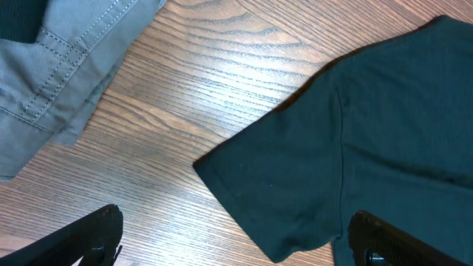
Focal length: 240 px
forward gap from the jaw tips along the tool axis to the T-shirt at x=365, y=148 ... 7.3 in
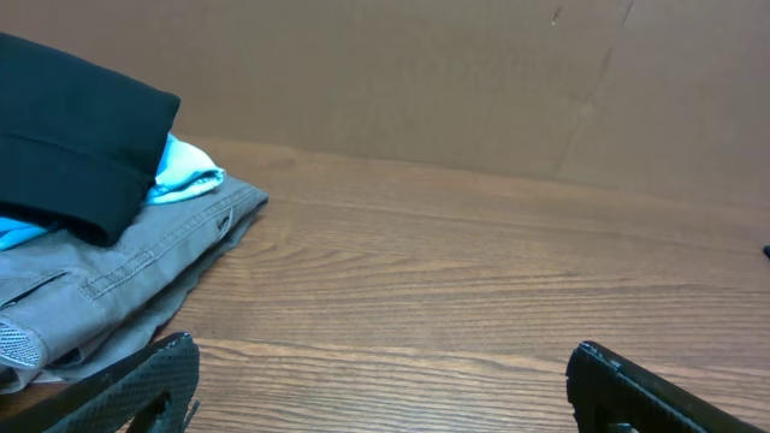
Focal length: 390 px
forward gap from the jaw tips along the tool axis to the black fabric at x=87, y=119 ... 8.5 in
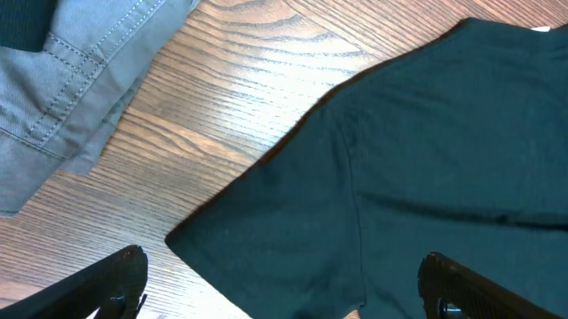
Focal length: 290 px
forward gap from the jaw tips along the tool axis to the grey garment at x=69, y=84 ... 3.5 in
